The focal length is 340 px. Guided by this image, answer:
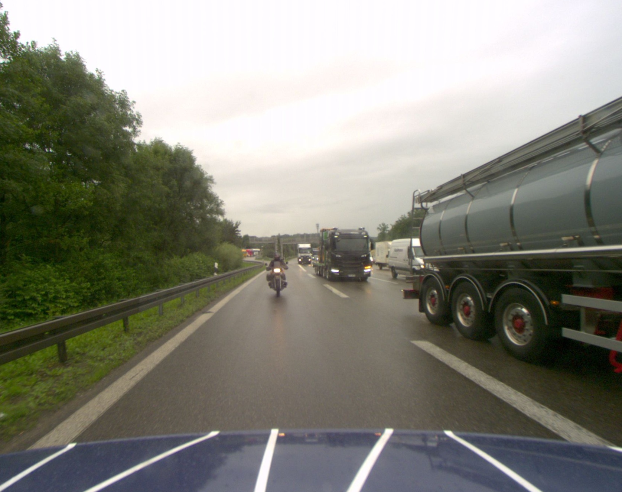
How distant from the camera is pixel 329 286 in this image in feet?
59.2

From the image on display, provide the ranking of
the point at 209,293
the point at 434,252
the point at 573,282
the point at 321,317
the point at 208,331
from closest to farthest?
the point at 573,282, the point at 208,331, the point at 434,252, the point at 321,317, the point at 209,293

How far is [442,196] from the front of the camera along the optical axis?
7.74m

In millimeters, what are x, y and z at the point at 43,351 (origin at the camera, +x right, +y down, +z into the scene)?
(-3235, 1271, 3685)

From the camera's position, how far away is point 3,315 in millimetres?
9439

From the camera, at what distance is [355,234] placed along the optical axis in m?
20.9

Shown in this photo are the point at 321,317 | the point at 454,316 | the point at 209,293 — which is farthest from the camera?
the point at 209,293

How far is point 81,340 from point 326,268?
18.5 m

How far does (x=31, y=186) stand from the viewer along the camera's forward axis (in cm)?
1096

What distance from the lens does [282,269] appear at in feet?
44.1

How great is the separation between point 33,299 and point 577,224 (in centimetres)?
1358

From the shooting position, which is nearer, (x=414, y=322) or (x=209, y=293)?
(x=414, y=322)

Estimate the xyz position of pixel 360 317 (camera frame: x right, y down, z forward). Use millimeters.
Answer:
(1260, 1920, 9139)

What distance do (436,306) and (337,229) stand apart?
560 inches

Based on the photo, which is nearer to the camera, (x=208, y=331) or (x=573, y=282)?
(x=573, y=282)

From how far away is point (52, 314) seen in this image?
30.4 feet

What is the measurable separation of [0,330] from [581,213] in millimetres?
12713

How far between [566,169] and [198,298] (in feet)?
36.2

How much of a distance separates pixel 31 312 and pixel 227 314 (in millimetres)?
6714

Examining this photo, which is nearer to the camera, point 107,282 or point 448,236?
point 448,236

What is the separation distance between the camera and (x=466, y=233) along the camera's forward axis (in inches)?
263

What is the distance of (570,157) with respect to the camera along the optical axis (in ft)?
18.5

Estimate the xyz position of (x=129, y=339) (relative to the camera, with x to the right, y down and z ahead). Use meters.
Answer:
(-3.59, 1.84, 6.20)
